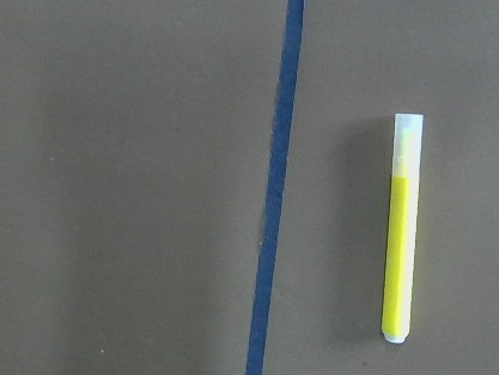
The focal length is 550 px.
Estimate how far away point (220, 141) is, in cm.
32.2
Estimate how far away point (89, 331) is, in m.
0.334
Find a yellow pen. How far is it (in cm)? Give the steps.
Pixel: (407, 146)
Endpoints: (394, 343), (409, 114)
Span in pixels = √((409 − 394)² + (343 − 114)²) = 229 px
Real span ≈ 13.2 cm
Depth = focal length × real span ÷ span in pixels = 550 × 13.2 ÷ 229 = 31.7 cm
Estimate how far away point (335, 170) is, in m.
0.322
